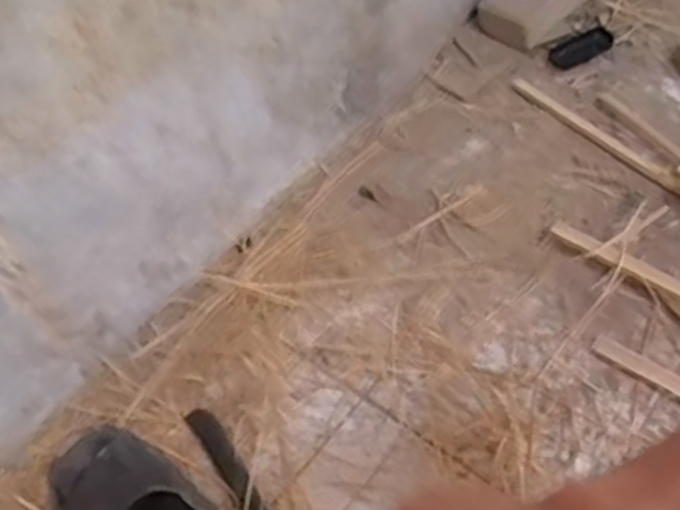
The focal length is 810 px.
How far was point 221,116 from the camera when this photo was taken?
1.040 metres

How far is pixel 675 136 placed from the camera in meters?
1.150

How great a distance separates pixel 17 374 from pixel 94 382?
0.293 feet

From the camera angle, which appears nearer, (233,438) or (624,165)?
(233,438)

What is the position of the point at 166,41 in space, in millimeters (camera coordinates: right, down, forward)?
(-190, -239, 919)

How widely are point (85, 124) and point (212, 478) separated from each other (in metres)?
0.424

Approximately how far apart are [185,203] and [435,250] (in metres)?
0.338

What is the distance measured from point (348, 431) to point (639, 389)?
1.162ft

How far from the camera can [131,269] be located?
1.051 metres

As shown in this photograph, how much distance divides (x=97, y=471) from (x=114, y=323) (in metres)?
0.202

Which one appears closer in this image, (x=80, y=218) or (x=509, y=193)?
(x=80, y=218)

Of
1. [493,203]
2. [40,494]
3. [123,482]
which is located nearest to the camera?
[123,482]

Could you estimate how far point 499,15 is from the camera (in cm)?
133.6

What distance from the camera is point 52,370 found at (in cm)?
103.7

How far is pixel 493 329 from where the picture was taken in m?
1.037

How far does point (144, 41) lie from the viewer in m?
0.898

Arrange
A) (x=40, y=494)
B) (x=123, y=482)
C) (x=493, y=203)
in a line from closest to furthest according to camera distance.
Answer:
1. (x=123, y=482)
2. (x=40, y=494)
3. (x=493, y=203)

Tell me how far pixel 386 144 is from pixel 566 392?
0.502 meters

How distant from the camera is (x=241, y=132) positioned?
42.68 inches

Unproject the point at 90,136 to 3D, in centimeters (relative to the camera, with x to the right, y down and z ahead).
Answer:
(-26.6, -13.0, 91.1)

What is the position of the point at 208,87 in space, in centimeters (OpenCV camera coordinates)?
(-15.6, -20.4, 99.9)

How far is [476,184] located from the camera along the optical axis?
1.168 m
